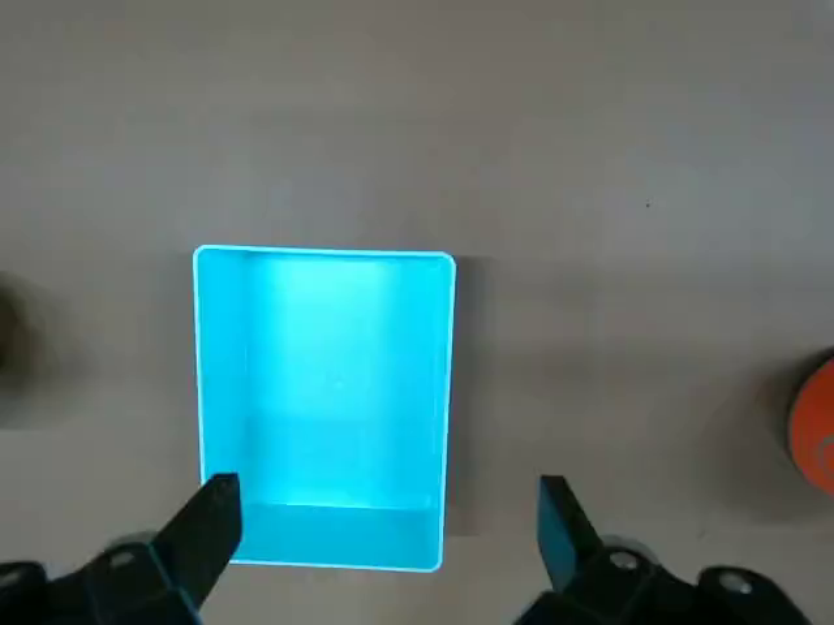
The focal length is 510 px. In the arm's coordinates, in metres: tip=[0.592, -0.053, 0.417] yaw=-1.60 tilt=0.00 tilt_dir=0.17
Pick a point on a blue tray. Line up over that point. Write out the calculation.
Blue tray: pixel (326, 344)
Where the gripper would land: (418, 318)
Offset right in the picture ≈ -0.104 m
Offset up in the picture ≈ -0.030 m
Picture right, in the arm's axes = (cos(yaw), sin(yaw)) = (cos(-1.60), sin(-1.60)) = (-0.029, -1.000)
Picture up, in the arm's axes = (-sin(yaw), cos(yaw)) = (1.000, -0.029)
Move = offset right × picture right + offset up × picture up = -0.104 × (-0.029, -1.000) + (-0.030) × (1.000, -0.029) = (-0.027, 0.105) m
New position = tip + move = (0.592, -0.053) + (-0.027, 0.105) = (0.565, 0.052) m
Distance to move = √((-0.027)² + 0.105²) = 0.108 m
Lined up to begin with (within 0.02 m)? 0.108 ≥ 0.02, so no
